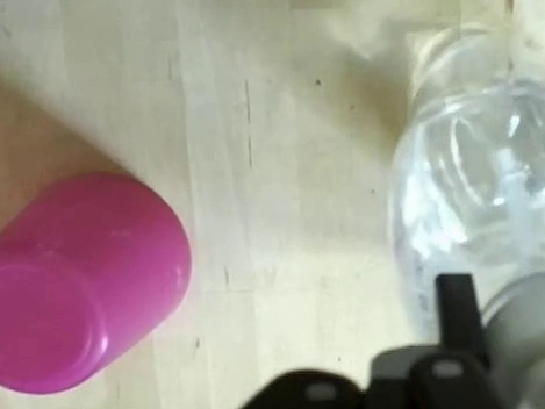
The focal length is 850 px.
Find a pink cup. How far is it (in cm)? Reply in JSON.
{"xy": [72, 284], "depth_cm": 30.0}
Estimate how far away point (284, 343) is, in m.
0.394
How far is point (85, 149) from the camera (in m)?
0.368
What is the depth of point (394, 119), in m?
0.366
